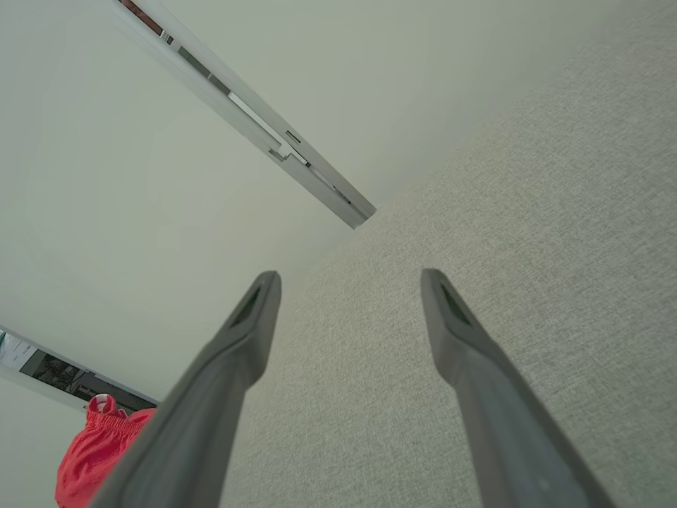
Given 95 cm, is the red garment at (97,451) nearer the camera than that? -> yes
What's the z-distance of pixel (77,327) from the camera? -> 102.1 cm
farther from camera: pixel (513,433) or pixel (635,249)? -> pixel (635,249)
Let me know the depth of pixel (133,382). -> 115.6 cm
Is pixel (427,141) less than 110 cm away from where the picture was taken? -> yes
